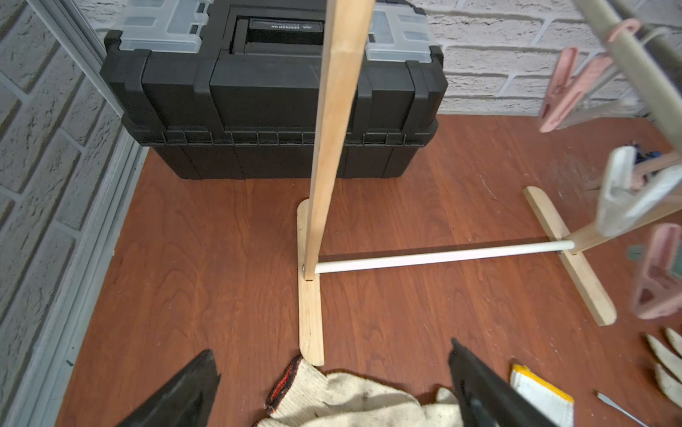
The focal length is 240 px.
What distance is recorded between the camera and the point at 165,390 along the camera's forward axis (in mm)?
67

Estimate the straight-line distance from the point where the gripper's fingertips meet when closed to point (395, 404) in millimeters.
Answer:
247

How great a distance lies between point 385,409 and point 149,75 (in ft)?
1.410

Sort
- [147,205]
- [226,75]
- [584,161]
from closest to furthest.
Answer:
[226,75], [147,205], [584,161]

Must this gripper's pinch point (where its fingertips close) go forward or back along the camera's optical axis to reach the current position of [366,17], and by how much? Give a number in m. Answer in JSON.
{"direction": "back", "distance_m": 0.018}

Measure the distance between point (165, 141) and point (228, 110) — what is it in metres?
0.097

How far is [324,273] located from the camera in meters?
0.353

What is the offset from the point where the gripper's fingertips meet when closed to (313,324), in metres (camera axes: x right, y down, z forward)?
(-0.029, 0.076, 0.216)

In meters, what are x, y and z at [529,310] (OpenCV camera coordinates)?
(0.284, 0.123, 0.351)

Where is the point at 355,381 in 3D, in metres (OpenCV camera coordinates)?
(0.024, 0.182, 0.291)

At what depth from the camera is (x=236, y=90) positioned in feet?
0.890

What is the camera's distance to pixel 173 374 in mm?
289

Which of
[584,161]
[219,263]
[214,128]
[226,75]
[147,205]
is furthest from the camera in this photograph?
[584,161]

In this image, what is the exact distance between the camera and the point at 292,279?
34.6 cm

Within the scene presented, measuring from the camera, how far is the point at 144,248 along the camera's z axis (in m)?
0.352

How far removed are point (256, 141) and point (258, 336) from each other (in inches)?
9.47

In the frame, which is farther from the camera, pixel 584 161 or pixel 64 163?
pixel 584 161

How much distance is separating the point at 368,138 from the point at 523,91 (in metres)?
0.452

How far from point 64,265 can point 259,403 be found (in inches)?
13.05

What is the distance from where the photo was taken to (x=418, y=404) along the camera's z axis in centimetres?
27.5

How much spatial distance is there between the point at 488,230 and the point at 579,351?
0.189 m

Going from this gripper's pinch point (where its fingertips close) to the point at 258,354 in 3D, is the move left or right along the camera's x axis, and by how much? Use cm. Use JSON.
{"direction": "left", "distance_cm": 9.8}

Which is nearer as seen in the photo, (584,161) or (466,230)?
(466,230)

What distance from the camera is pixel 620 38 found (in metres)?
0.204

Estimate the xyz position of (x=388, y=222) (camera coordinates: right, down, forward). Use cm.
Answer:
(8.6, 0.3, 39.8)

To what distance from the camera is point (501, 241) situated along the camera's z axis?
0.398m

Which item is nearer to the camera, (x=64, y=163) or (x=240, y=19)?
(x=240, y=19)
